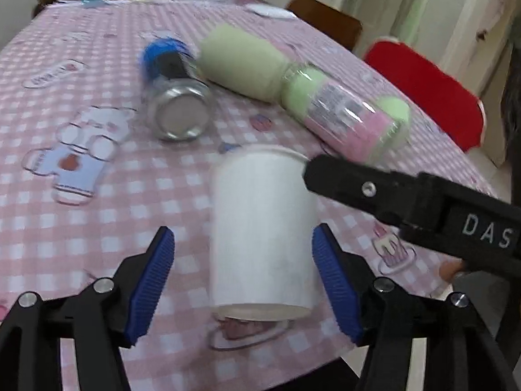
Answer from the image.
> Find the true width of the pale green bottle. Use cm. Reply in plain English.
The real width of the pale green bottle is roughly 7.6 cm.
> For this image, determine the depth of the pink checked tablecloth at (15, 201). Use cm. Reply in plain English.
The distance from the camera to the pink checked tablecloth is 16.2 cm.
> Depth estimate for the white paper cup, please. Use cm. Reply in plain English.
The white paper cup sits 13.3 cm from the camera.
